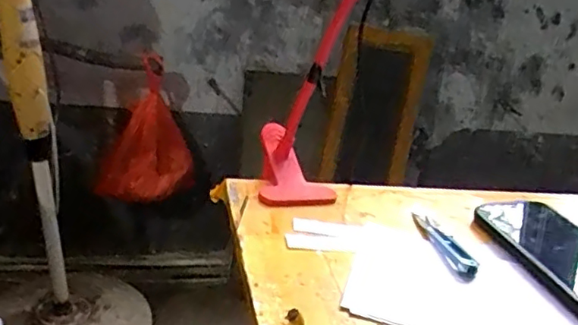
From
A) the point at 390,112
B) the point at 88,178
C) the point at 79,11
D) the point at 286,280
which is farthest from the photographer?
the point at 390,112

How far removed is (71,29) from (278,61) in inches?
20.01

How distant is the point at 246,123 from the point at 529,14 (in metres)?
0.788

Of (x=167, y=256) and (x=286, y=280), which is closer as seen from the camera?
(x=286, y=280)

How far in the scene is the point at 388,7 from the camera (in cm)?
158.6

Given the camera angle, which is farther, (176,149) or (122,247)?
(122,247)

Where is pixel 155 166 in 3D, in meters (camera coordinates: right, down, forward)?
(-0.330, 0.010, 1.428)

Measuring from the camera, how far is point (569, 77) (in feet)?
5.313

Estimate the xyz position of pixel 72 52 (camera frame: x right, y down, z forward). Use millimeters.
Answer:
(-520, -263, 1382)

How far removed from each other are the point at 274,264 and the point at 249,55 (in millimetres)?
1129

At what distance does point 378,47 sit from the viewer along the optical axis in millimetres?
1520

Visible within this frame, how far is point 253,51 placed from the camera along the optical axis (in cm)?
149.1

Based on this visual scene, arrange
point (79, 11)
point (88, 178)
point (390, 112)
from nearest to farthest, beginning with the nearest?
point (79, 11)
point (88, 178)
point (390, 112)

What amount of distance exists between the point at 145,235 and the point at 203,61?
20.07 inches

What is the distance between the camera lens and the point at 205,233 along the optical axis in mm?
1565

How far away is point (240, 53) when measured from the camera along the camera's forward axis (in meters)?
1.482

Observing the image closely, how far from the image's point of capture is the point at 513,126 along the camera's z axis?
5.572ft

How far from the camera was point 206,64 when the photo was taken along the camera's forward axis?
147.2 cm

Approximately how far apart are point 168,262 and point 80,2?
0.713 m

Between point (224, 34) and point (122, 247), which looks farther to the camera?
point (122, 247)

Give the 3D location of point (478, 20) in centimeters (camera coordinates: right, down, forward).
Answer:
(51.8, -38.7, 157.4)

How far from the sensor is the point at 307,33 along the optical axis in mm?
1482

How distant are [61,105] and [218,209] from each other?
0.480 metres
